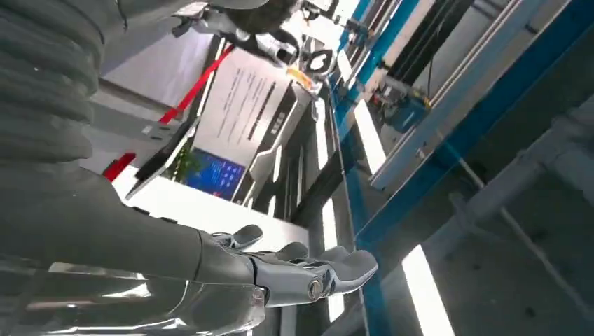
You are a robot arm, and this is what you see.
Tell me which of the surface at [157, 125] and the surface at [316, 75] is more distant from the lens.
That would be the surface at [316, 75].
Check whether the distance from the camera to the surface at [116, 112] is below 3.4 m.
yes
Which one is farther, camera-wise: the surface at [126, 182] or the surface at [263, 43]?
The surface at [126, 182], by depth.
